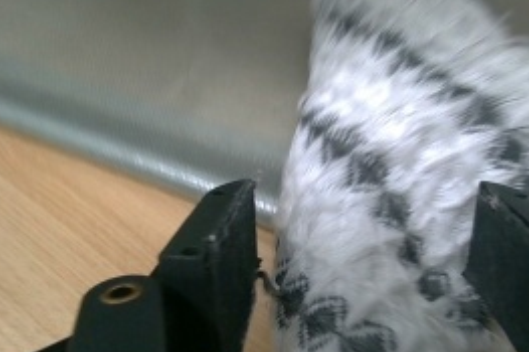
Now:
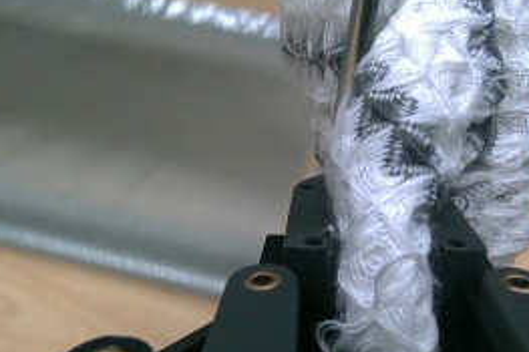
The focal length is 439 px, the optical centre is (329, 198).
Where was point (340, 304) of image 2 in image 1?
moved
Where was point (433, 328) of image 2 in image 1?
moved
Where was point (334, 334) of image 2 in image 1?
moved
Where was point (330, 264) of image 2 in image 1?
on the gripper
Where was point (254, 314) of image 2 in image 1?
on the gripper
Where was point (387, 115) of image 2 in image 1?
moved
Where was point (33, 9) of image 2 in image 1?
out of view
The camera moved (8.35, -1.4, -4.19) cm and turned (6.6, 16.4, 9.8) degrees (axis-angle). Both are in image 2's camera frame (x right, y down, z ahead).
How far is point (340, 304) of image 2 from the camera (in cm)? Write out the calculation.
Same point in image 1: it moved, so can't triangulate
Depth by eye ≈ 7.8 cm
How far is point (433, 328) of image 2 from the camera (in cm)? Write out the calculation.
Same point in image 1: it moved, so can't triangulate
Depth by eye ≈ 7.4 cm
